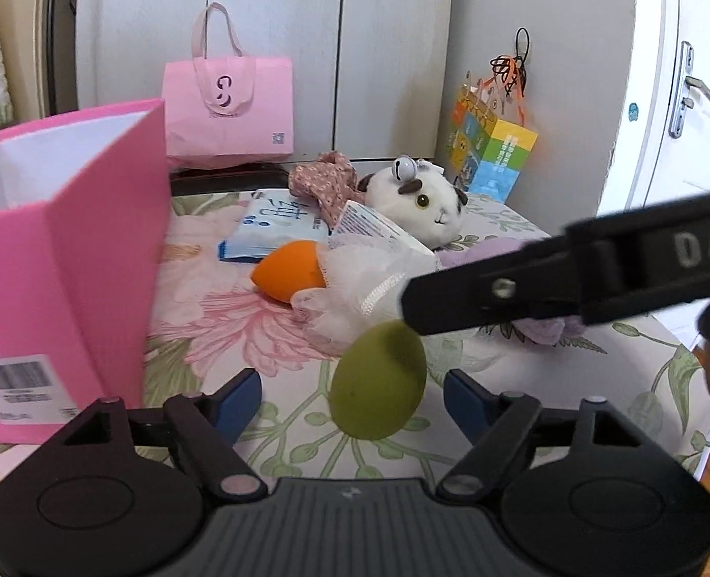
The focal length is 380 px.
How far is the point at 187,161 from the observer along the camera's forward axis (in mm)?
772

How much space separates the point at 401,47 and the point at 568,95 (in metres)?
0.529

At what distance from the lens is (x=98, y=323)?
11.6cm

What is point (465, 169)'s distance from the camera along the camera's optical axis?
0.826 m

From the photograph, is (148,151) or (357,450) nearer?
(357,450)

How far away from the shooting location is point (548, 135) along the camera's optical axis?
2.277ft

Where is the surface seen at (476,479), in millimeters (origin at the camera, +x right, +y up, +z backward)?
(22, -35, -61)

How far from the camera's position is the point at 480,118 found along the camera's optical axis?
759 mm

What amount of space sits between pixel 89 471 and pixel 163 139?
31.6 cm

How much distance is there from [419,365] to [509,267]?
76 millimetres

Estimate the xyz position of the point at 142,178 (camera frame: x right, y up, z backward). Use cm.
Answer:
(-13.4, 7.0, -20.5)

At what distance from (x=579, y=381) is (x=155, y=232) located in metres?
0.303

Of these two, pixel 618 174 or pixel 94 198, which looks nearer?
pixel 94 198

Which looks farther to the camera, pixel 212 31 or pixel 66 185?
pixel 212 31

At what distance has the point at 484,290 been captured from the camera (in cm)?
9.0

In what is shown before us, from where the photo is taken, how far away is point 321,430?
0.159 metres

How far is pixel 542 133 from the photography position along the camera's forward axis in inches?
27.93
